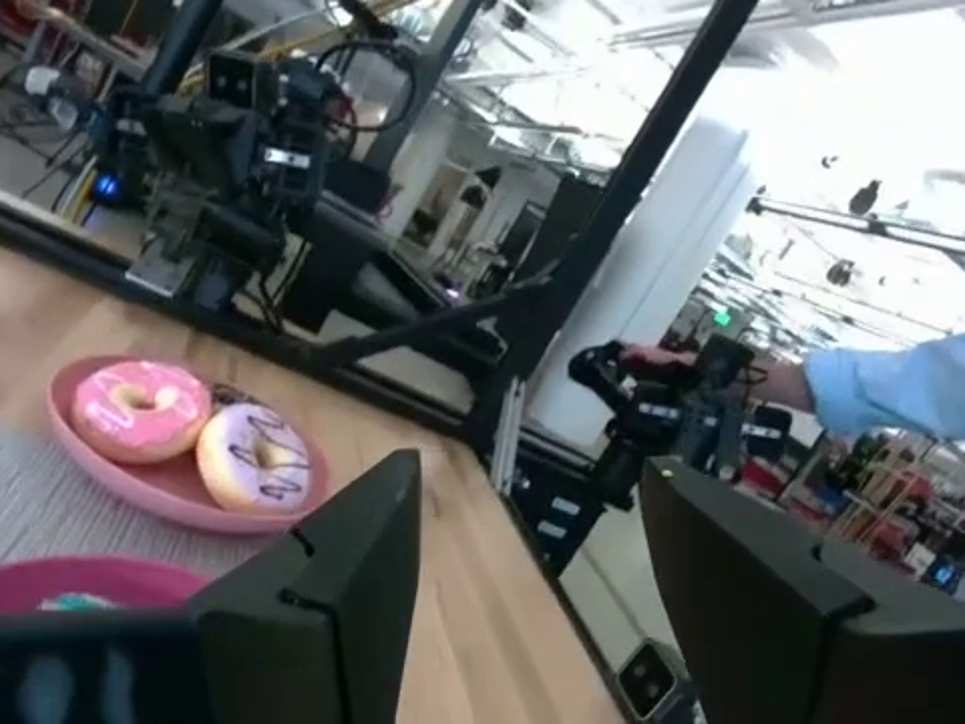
1. Relative to my fingertips, how far to the side is the lighter pink plate at (161, 489), in centimeters? No need to be exact. Spell it out.
Left nineteen centimetres.
2. What distance along the pointing axis separates the jaws from the lighter pink plate at (161, 489), in centimeters? No need to be exact. Spell it out.
Twenty-two centimetres.
